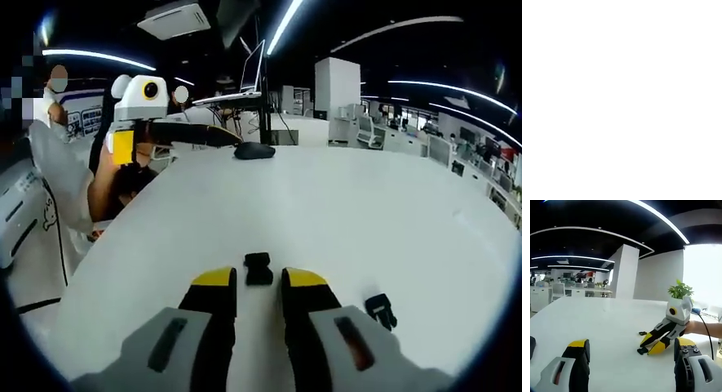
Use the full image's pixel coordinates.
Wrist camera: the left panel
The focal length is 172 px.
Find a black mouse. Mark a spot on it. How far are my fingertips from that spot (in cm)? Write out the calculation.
Where the fingertips would meet: at (274, 265), depth ≈ 12.8 cm
Black mouse: at (255, 150), depth ≈ 41.1 cm
Forward = object depth - fingertip depth = 41.1 - 12.8 = 28.3 cm
Right of the fingertips ≈ -2.5 cm
Down from the fingertips ≈ -16.5 cm
Straight-line distance = √(forward² + right² + down²) = √(28.3² + (-2.5)² + (-16.5)²) = 32.9 cm
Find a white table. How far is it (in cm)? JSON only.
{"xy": [367, 212], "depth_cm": 19.9}
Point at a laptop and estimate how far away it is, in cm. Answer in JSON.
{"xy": [251, 69], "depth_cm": 63.8}
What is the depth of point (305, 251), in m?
0.149
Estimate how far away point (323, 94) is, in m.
4.035
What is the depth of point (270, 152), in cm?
41.5
